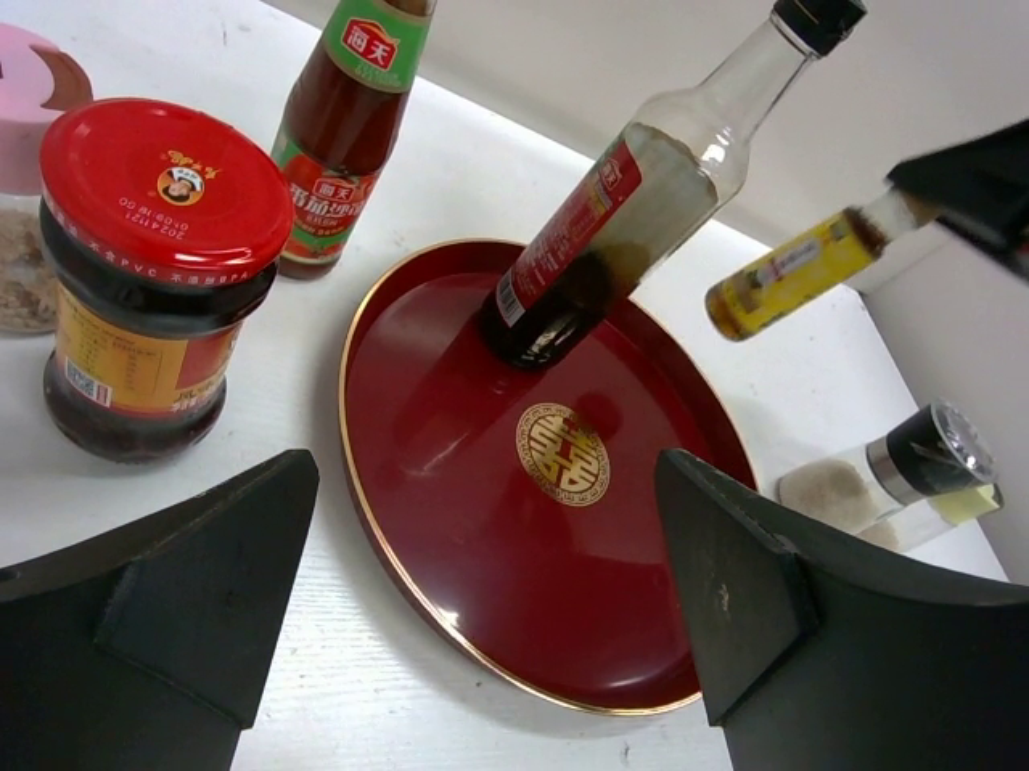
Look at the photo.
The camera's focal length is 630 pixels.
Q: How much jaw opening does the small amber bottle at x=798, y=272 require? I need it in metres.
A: It's about 0.034 metres across.
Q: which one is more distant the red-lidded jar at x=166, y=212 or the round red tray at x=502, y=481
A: The round red tray is the farther one.
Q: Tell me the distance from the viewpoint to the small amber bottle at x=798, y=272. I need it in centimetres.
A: I'd say 36.8 centimetres.
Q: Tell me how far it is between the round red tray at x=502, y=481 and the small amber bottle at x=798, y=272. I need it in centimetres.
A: I get 21.3 centimetres.
